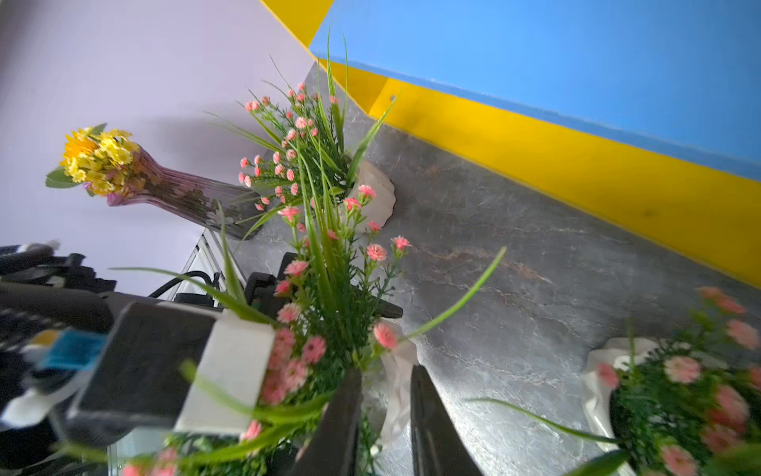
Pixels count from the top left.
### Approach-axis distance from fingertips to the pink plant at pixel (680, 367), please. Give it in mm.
19 mm

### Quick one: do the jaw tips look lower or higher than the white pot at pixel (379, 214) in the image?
lower

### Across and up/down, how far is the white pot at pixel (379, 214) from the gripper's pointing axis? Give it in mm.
left by 7 mm / down by 56 mm

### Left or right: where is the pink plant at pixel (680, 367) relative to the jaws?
right

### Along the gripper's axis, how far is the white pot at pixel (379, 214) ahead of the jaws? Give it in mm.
275 mm

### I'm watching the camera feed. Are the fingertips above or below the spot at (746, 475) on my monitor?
above

